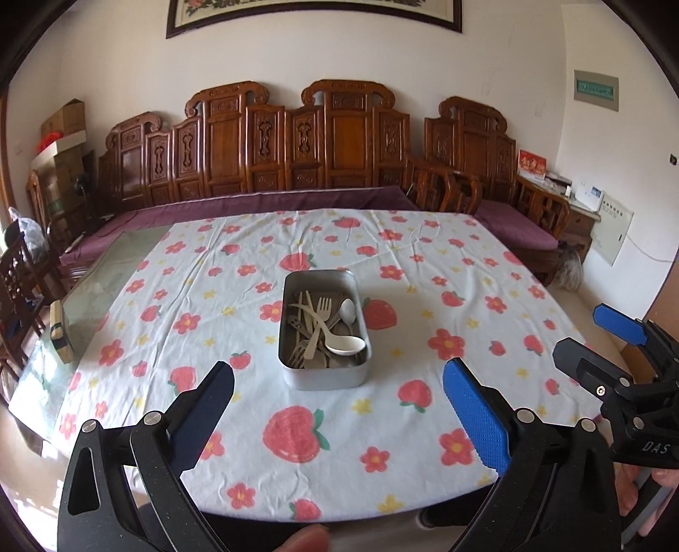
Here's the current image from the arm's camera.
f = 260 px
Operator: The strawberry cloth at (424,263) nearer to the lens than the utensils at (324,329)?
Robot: no
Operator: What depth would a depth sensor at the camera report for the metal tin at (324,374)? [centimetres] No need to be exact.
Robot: 31
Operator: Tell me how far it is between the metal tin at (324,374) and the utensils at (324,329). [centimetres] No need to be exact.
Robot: 10
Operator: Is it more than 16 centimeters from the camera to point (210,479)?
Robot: yes
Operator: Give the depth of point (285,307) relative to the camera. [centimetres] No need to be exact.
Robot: 42
